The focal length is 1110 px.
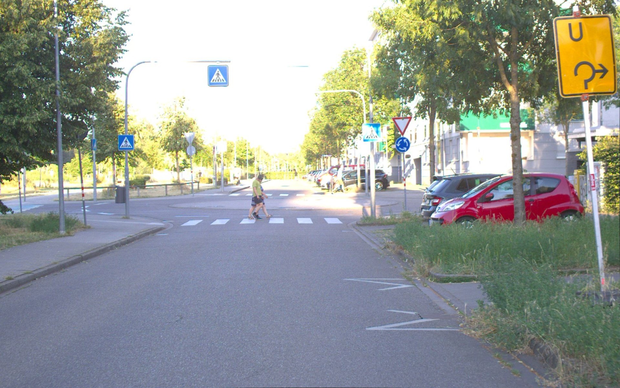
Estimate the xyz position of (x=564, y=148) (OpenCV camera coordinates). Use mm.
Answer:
(15012, -2422, 64660)

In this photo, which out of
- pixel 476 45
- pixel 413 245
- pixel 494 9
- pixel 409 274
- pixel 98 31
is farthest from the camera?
pixel 98 31

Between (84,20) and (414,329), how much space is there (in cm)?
2157

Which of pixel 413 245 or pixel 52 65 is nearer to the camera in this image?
pixel 413 245

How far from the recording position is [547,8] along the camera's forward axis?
19.7 meters

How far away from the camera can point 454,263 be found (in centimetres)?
1637

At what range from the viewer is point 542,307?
8.88 meters

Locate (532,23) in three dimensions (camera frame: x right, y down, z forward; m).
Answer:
(4.08, -2.99, 20.04)

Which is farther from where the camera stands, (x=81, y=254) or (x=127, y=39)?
(x=127, y=39)

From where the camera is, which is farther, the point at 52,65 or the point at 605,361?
the point at 52,65

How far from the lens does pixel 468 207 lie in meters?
24.2

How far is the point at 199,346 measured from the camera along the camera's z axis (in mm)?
9772

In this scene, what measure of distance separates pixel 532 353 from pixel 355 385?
2.03 meters

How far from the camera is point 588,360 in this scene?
8055mm

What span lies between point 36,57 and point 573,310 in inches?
828

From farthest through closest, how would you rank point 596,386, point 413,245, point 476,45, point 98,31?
1. point 98,31
2. point 476,45
3. point 413,245
4. point 596,386

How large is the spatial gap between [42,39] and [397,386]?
826 inches

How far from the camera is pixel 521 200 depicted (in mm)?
24354

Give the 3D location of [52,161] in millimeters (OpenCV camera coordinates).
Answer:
(-6737, -748, 29144)

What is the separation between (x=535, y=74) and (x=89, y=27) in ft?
41.4

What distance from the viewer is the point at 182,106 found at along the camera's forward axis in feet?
243

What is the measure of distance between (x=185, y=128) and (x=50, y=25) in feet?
153

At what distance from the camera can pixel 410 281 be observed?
16.0 meters
